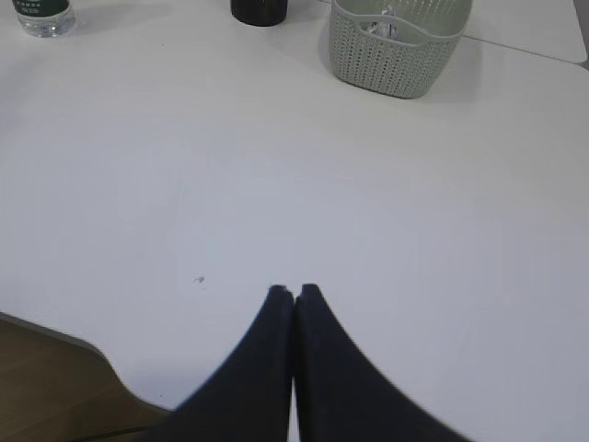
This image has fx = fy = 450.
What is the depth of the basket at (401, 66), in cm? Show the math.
Physical span ~ 13.7 cm
Edges: (329, 49), (454, 49)
Span in pixels = 454 - 329 = 125 px
Depth = focal length * physical span / span in pixels = 450 * 13.7 / 125 = 49.3 cm
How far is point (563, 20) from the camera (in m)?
0.707
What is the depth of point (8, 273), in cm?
35.1
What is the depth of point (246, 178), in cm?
43.8
